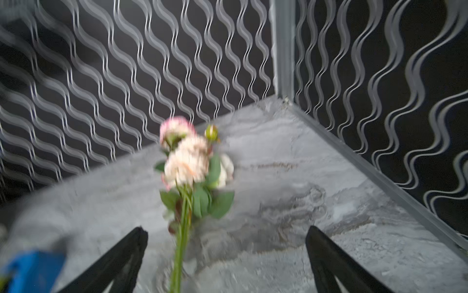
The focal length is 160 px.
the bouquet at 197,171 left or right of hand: left
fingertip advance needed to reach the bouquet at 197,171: 15.3 centimetres
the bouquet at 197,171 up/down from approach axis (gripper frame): down by 6.6 centimetres
